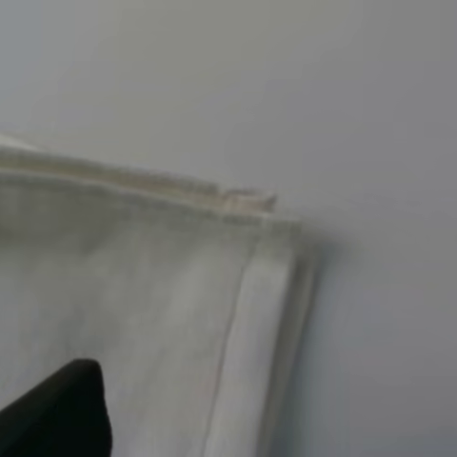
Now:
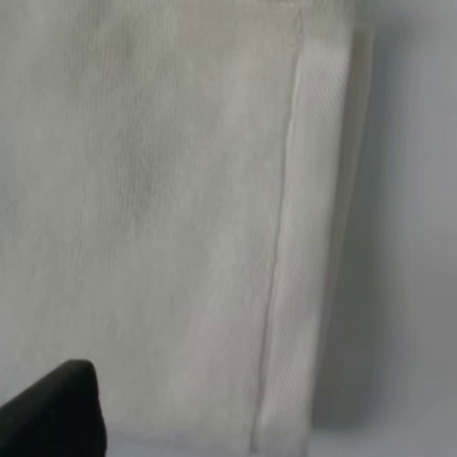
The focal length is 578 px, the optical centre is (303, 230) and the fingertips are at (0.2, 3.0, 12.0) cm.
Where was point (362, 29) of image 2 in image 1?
[303, 256]
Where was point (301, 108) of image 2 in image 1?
[244, 313]
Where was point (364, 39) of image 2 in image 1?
[305, 264]
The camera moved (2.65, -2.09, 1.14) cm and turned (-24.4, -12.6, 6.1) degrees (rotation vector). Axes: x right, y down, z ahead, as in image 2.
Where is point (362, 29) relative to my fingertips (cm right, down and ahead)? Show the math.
Same point in image 1: (303, 256)
Lens distortion: small
Without the rotation = (303, 256) rotated by (24.4, 12.6, -6.1) degrees = (428, -12)
Disparity in x = 428 - 362 = 66 px
Pixels from centre = 428 - 303 = 125 px
Depth = (focal length * move right - pixels from centre * move ahead) / disparity = (578 * 2.65 - 125 * 1.14) / 66 = (1531.7 - 142.5) / 66 = 1389.2 / 66 = 21.0 cm
Right of the camera = (x - centre x) * depth / focal length = (362 - 303) * 21.0 / 578 = 2.1 cm
Down from the camera = (y - centre y) * depth / focal length = (29 - 230) * 21.0 / 578 = -7.3 cm
Offset = (right, down, depth) - fingertips = (2.1, -7.3, 21.0) - (0.2, 3.0, 12.0) = (1.9, -10.3, 9.0) cm
If I closed now, would that point be between the fingertips? no
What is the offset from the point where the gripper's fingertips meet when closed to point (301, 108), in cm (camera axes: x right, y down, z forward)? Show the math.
Same point in image 1: (244, 313)
Lens distortion: small
Without the rotation = (244, 313) rotated by (24.4, 12.6, -6.1) degrees = (369, 60)
Disparity in x = 369 - 301 = 68 px
Pixels from centre = 369 - 303 = 66 px
Depth = (focal length * move right - pixels from centre * move ahead) / disparity = (578 * 2.65 - 66 * 1.14) / 68 = (1531.7 - 75.24) / 68 = 1456.46 / 68 = 21.4 cm
Right of the camera = (x - centre x) * depth / focal length = (301 - 303) * 21.4 / 578 = -0.1 cm
Down from the camera = (y - centre y) * depth / focal length = (108 - 230) * 21.4 / 578 = -4.5 cm
Offset = (right, down, depth) - fingertips = (-0.1, -4.5, 21.4) - (0.2, 3.0, 12.0) = (-0.3, -7.5, 9.4) cm
If I closed now, would that point be between the fingertips? no
